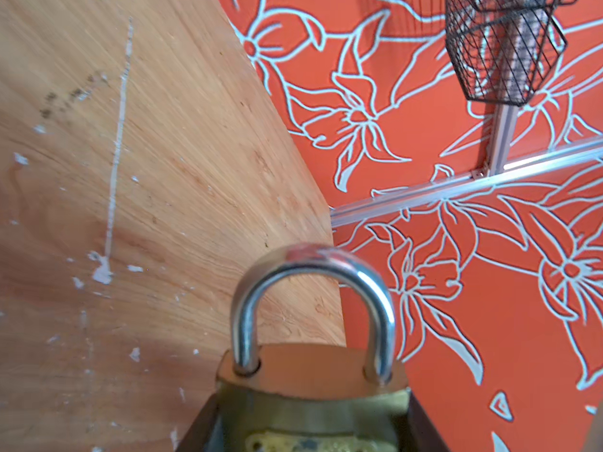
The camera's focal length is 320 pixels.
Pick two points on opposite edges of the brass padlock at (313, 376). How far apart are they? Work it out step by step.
True size ≈ 4.8 cm
Edges: (221, 360), (410, 393)
Size in pixels = √((410 − 221)² + (393 − 360)²) = 192 px
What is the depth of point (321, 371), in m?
0.08
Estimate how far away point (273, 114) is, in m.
0.52
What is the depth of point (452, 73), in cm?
54.6
